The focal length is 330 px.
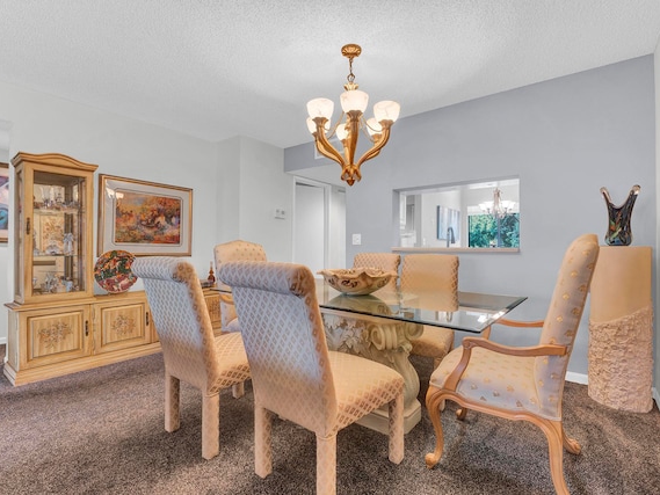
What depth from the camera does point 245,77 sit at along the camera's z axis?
8.81 ft

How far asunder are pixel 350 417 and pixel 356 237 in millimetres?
2660

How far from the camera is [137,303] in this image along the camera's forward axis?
3.21 meters

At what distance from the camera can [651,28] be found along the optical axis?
2000 mm

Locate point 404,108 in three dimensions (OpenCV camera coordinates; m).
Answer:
(0.73, -1.35, 3.22)

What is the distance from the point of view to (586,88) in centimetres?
248

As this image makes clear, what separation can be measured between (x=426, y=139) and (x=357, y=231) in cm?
122

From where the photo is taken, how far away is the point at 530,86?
2.72 m

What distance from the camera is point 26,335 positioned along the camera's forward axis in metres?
2.61

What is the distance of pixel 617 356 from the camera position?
2022mm

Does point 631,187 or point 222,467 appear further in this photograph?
point 631,187

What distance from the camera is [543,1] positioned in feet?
5.89

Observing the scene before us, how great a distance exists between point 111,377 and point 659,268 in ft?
13.2

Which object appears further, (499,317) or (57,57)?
(57,57)

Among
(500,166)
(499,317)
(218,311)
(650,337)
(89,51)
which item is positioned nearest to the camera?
(499,317)

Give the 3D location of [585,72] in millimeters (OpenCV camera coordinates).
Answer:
(1958, -1343, 2492)

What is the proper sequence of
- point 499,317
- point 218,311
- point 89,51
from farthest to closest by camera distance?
1. point 218,311
2. point 89,51
3. point 499,317

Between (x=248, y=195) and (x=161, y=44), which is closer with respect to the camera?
(x=161, y=44)

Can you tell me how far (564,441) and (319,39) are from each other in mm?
2655

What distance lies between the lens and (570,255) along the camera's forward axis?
1338 mm

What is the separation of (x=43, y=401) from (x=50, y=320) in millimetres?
705

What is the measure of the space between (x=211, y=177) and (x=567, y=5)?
380 centimetres

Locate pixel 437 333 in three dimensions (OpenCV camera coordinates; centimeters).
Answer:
(74, 58, 224)
